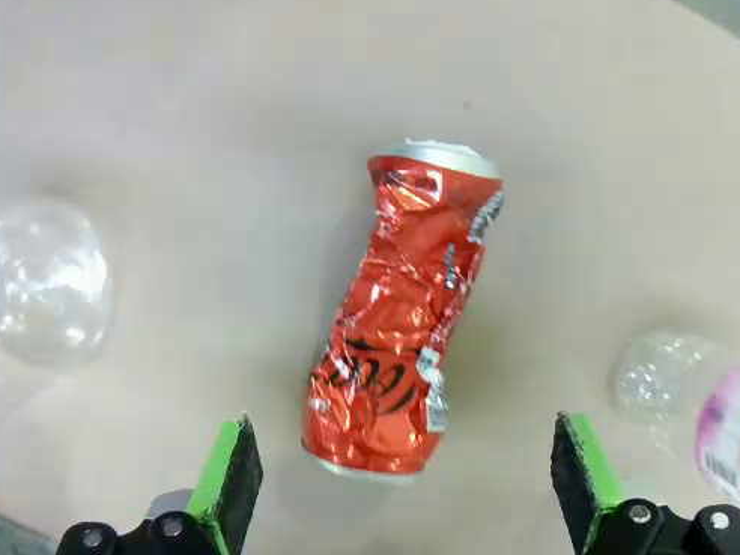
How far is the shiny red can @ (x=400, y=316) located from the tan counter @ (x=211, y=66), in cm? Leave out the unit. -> 13.5
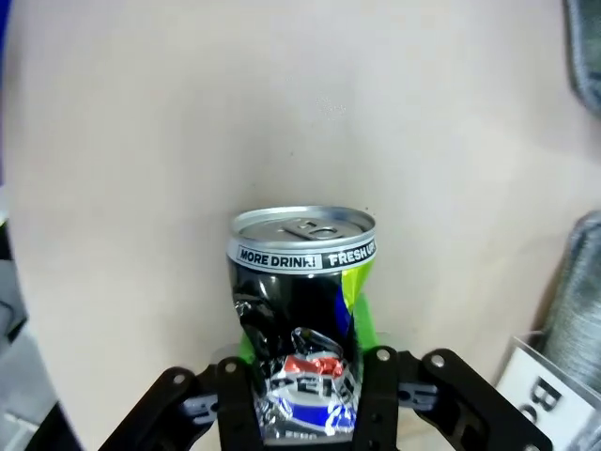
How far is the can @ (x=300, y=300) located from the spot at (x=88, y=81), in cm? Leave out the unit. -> 15.3
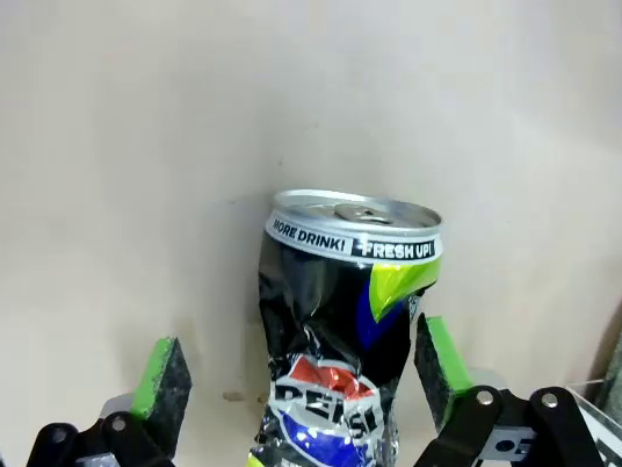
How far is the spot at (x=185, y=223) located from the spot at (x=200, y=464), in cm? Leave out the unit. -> 12.8
